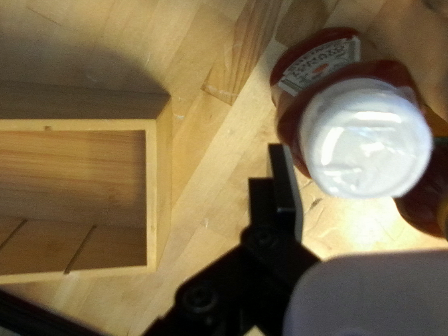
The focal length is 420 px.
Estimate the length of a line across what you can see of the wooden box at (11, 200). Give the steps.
True size: about 14.7 cm
Edges: (11, 82), (11, 282)
Apparent size = 282 - 82 = 200 px
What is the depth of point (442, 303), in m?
0.071
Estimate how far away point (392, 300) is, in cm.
7.2
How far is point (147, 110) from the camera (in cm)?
29.2
